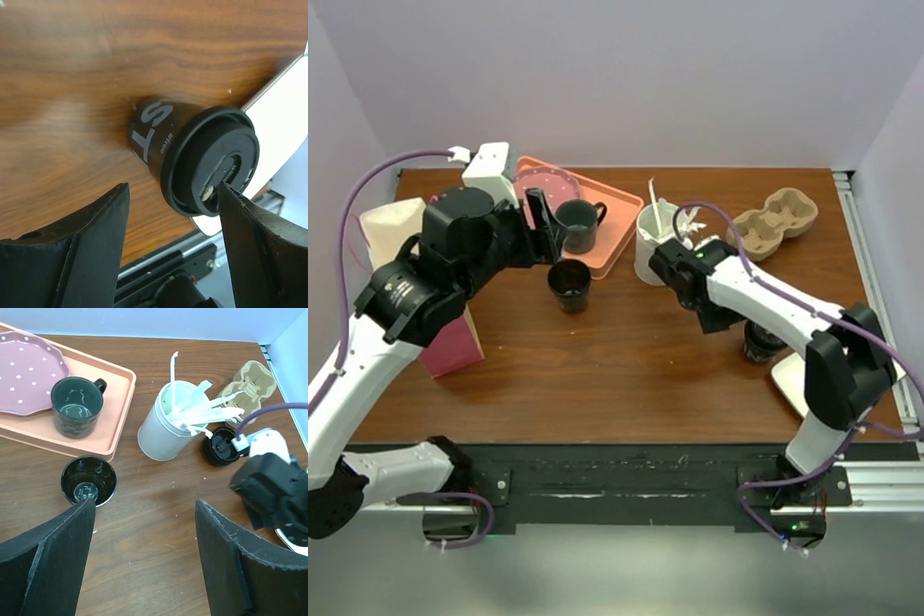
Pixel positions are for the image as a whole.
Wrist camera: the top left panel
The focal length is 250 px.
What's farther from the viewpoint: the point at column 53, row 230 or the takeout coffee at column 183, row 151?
The takeout coffee at column 183, row 151.
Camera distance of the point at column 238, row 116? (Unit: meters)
0.179 m.
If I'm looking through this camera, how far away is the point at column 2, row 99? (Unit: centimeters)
18.2 cm.
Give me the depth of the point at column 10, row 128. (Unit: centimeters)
19.2 cm.
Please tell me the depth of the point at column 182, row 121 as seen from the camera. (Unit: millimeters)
175 mm.
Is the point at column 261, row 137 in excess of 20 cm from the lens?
Yes.
